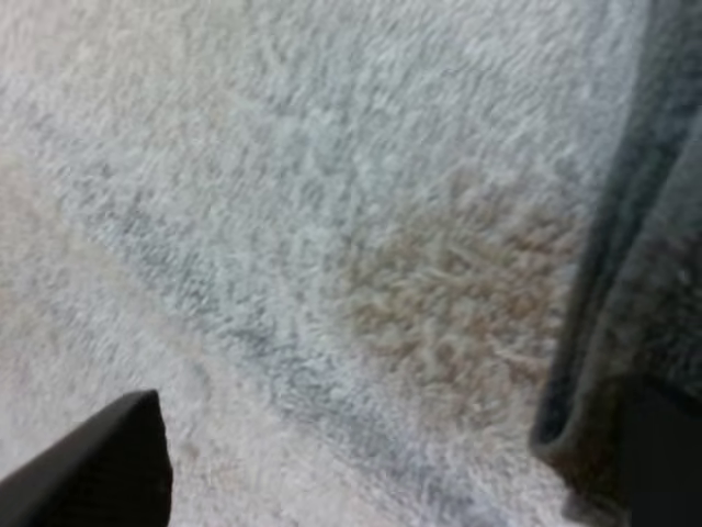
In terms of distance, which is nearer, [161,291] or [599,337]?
[599,337]

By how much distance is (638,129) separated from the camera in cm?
12.4

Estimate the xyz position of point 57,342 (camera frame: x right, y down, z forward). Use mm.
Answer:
(-106, 24, 237)

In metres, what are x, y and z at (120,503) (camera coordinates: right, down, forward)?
(-0.031, 0.030, 0.087)

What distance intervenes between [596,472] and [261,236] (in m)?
0.10

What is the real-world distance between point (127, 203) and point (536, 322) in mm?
128

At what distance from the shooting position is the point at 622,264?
0.13m

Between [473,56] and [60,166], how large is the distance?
0.14 meters

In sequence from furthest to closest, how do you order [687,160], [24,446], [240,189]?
1. [24,446]
2. [240,189]
3. [687,160]

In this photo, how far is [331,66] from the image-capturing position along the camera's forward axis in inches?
6.12

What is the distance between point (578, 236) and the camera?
13.3cm

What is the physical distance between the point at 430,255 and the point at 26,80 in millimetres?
151

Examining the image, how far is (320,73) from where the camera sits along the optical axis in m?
0.16

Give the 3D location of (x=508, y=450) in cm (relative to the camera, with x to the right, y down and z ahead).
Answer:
(3.3, 4.0, 15.0)

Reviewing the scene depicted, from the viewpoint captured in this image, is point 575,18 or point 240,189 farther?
point 240,189

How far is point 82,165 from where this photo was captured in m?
0.21

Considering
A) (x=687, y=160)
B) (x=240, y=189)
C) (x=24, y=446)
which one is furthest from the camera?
(x=24, y=446)

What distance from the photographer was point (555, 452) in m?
0.14

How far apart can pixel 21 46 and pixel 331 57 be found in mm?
120

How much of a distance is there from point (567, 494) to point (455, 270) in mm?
53

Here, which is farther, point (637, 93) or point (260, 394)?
point (260, 394)

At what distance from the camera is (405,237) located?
154 mm

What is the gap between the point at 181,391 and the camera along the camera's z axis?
0.21m
